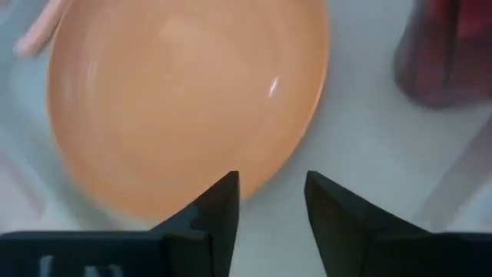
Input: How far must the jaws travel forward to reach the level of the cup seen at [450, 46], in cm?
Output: 3.4 cm
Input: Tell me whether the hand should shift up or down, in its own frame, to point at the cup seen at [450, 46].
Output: Up
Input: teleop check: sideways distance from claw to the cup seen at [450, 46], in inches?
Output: Right: 3.5 in
